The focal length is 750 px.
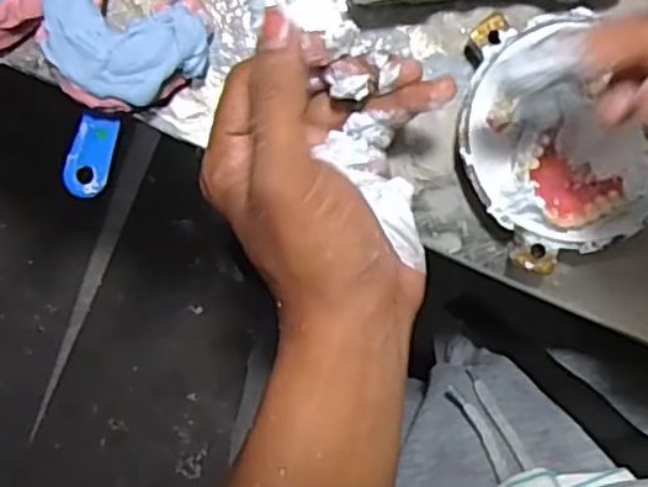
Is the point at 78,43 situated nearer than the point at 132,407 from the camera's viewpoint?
Yes

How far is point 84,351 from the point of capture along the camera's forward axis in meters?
1.269

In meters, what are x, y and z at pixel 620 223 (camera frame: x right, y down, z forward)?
(0.138, -0.010, 0.356)

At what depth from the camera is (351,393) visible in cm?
29.8

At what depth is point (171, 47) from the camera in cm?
33.9

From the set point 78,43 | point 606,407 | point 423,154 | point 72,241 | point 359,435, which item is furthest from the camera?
point 72,241

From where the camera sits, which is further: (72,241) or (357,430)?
(72,241)

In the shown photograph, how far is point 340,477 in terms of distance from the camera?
296mm

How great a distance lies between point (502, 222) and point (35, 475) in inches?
46.11

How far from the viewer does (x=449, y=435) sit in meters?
0.435

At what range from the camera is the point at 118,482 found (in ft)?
4.254

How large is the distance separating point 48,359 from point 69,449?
0.158 metres

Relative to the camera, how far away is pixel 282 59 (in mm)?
273

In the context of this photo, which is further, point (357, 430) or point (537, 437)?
point (537, 437)

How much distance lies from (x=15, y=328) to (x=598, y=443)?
107.8 centimetres

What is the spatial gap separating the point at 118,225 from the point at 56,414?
1.125 ft

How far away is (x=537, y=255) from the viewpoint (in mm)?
359

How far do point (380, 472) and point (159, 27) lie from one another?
0.702 ft

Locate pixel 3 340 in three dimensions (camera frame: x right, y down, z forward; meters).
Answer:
(-0.541, 0.163, 1.265)

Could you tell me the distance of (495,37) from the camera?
347 millimetres

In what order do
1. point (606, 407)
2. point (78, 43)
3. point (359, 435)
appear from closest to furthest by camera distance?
point (359, 435) < point (78, 43) < point (606, 407)

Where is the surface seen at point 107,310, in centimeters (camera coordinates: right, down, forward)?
(-36.2, 11.1, 126.0)

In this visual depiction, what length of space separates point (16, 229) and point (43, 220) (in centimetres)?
4.8
